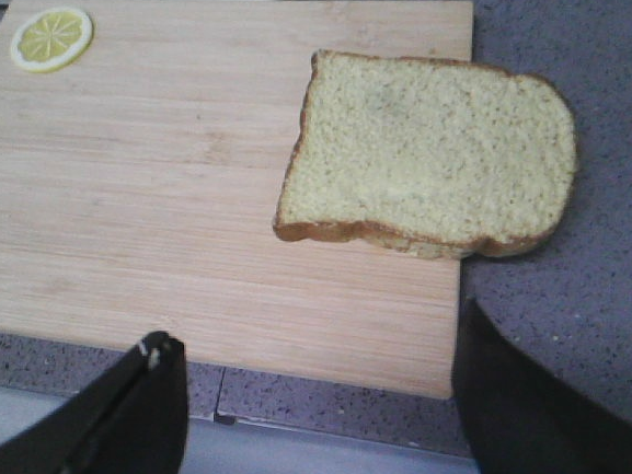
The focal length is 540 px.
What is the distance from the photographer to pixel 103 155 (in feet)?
1.06

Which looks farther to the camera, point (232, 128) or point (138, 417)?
point (232, 128)

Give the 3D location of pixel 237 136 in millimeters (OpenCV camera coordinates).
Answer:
(-47, -59, 316)

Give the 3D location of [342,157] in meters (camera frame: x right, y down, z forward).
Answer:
(0.014, -0.042, 0.281)

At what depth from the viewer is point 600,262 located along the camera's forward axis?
0.908 feet

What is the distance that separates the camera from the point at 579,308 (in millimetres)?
269

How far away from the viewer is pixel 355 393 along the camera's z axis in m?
0.27

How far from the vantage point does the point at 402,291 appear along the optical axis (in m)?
0.27

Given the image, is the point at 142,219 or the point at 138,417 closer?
the point at 138,417

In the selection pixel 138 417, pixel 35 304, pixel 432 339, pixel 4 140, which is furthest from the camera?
pixel 4 140

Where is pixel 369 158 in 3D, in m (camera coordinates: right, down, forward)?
(0.028, -0.041, 0.278)

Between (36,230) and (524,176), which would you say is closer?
(524,176)

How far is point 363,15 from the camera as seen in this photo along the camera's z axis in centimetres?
33.8

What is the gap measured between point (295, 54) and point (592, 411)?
0.29 m

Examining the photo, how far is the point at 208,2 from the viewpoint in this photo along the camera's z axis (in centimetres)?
36.0

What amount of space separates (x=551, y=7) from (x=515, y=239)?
18.1 centimetres

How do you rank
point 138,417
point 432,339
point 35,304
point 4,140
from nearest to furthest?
point 138,417 < point 432,339 < point 35,304 < point 4,140

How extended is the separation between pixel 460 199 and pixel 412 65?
8.6 cm

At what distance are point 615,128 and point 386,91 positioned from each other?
0.13 m

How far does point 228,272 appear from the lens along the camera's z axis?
0.28 metres

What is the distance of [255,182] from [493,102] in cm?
13.4

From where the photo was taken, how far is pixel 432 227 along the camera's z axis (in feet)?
0.85

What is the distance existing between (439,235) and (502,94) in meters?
0.09
